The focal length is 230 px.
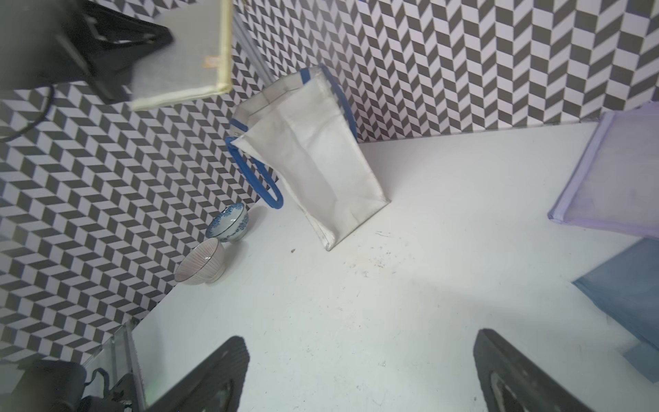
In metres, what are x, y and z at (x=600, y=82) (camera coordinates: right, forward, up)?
(0.370, 0.335, 0.183)

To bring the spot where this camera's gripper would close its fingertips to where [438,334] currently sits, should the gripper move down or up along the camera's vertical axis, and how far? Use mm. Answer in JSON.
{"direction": "down", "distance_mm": 74}

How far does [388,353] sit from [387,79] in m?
0.51

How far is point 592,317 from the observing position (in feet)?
0.70

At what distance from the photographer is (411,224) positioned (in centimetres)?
38.9

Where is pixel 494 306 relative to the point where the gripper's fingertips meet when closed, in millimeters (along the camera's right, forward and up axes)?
(162, 158, -43)

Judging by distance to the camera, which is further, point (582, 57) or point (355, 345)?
point (582, 57)

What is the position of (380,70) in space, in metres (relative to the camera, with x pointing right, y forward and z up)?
(0.076, 0.522, 0.306)

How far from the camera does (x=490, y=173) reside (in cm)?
39.1

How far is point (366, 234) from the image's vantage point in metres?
0.42

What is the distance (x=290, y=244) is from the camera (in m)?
0.49

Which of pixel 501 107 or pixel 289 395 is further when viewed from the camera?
pixel 501 107

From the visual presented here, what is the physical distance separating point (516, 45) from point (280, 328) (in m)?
0.56

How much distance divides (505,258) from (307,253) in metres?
0.32

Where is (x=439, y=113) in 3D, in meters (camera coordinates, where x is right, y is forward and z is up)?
(0.205, 0.507, 0.211)

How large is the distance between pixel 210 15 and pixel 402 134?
1.460ft

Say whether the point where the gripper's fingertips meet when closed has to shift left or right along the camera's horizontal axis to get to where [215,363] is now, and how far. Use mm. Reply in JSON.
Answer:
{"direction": "left", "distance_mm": 44}

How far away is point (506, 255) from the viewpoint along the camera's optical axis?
0.938ft

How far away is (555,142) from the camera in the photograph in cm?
37.5

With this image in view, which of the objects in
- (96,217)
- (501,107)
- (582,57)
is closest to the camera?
(582,57)

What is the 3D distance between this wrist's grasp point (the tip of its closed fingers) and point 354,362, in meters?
0.22

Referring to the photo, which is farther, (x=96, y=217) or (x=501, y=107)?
(x=96, y=217)

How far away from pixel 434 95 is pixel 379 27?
6.69 inches

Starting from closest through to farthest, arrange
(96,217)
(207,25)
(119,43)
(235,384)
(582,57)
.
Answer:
(235,384), (119,43), (207,25), (582,57), (96,217)

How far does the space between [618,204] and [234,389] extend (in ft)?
1.32

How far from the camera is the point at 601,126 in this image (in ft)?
1.14

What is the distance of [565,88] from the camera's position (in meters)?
0.36
